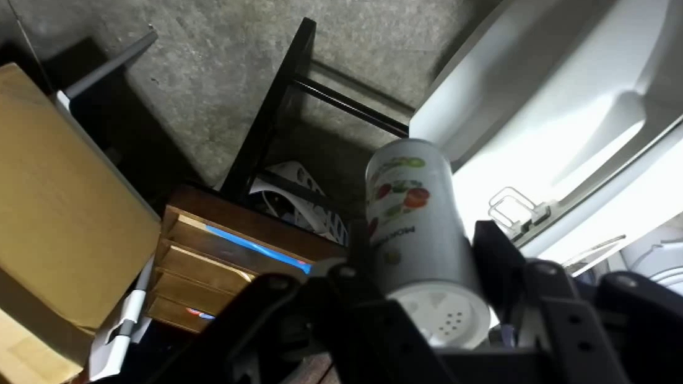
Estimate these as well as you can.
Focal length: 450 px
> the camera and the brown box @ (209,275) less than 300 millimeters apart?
no
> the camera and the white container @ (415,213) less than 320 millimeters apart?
yes
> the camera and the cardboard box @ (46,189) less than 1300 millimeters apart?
yes
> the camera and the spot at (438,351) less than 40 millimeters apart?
no
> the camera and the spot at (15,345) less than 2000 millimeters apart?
yes
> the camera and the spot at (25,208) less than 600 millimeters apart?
no
